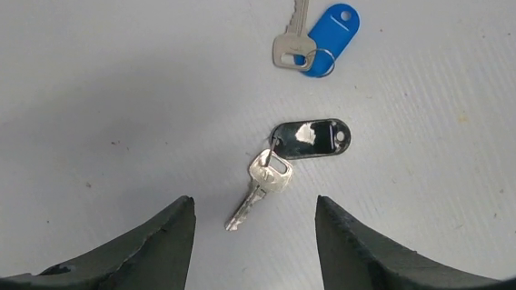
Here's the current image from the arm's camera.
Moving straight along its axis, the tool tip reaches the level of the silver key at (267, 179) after 4 cm.
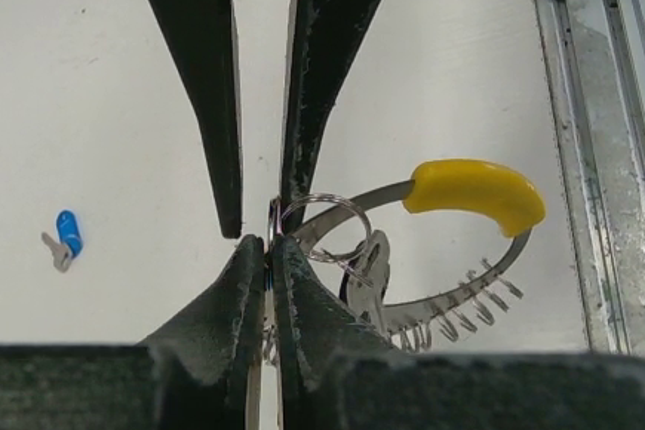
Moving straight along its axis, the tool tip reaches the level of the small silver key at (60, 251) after 20 cm.
